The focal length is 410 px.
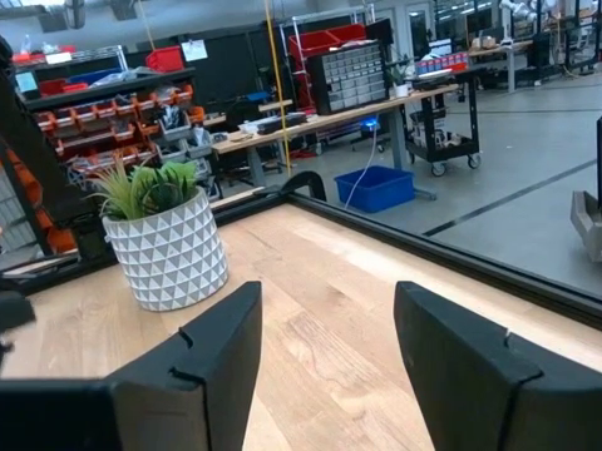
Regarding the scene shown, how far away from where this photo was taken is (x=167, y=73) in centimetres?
203.6

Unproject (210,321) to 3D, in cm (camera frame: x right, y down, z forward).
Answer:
(-1.8, 1.9, 7.9)

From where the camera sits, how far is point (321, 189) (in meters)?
0.830

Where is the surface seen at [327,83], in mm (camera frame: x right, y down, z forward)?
(162, -870, 2483)

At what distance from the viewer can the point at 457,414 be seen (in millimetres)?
75

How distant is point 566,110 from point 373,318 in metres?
4.851

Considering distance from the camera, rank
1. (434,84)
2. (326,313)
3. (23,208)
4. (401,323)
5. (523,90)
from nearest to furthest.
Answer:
(401,323), (326,313), (23,208), (434,84), (523,90)

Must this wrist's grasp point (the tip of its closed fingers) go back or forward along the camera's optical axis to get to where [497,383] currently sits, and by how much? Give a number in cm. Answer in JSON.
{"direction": "back", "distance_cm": 4.7}

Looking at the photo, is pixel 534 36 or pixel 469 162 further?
pixel 534 36

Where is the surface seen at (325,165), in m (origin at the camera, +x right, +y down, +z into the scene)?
(0.222, -0.551, 3.772)

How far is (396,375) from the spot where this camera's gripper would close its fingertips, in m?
0.246

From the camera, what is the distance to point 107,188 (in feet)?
1.544

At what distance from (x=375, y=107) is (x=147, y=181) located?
2.304 metres

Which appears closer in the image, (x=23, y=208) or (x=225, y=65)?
(x=23, y=208)

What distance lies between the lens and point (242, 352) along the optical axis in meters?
0.080

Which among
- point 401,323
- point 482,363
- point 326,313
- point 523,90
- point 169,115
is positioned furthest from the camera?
point 523,90

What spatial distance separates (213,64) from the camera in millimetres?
3531

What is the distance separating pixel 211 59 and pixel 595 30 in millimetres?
4224

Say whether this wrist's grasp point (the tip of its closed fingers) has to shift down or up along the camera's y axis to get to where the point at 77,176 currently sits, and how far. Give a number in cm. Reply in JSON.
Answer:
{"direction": "up", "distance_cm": 9.8}

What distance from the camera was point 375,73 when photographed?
8.535 feet

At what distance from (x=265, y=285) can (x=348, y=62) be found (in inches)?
90.44

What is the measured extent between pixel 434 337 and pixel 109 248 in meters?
0.706

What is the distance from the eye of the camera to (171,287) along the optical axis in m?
0.483

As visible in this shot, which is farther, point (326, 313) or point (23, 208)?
point (23, 208)

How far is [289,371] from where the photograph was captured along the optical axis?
13.87 inches

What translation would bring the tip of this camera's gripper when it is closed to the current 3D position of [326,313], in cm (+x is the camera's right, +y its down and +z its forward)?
(1.9, 7.3, 31.3)

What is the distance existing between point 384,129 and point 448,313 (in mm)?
3888
